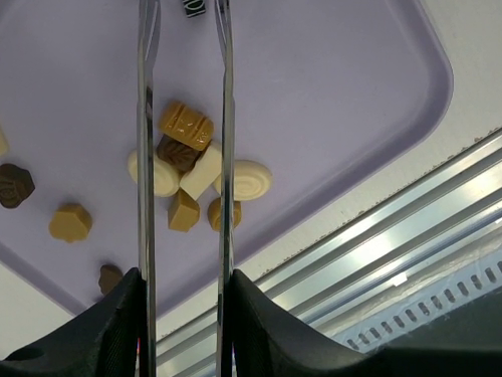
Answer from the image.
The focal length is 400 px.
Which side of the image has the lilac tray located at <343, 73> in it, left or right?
right

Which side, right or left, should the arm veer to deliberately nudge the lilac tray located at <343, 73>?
right

